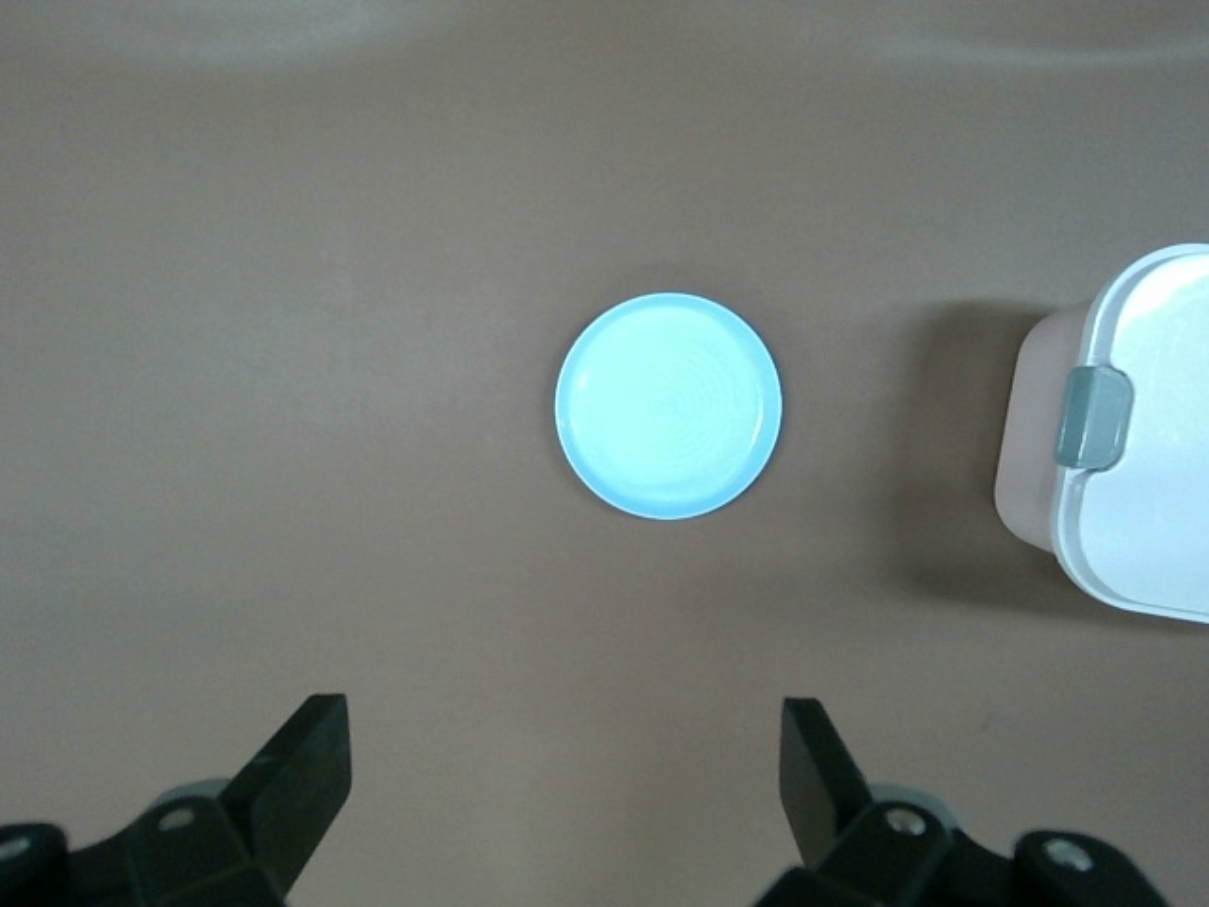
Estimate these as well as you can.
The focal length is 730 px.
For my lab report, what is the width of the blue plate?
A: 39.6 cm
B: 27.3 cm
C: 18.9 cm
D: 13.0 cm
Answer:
C
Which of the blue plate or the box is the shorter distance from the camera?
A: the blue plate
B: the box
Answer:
B
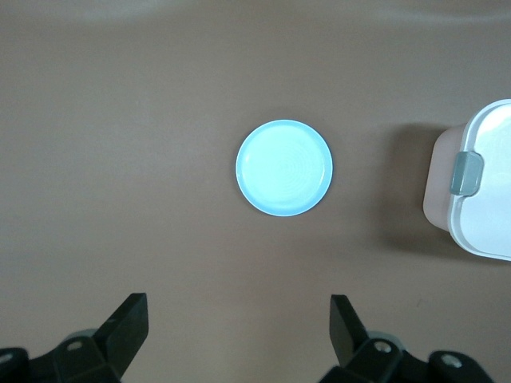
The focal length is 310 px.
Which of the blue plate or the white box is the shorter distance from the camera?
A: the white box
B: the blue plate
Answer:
A
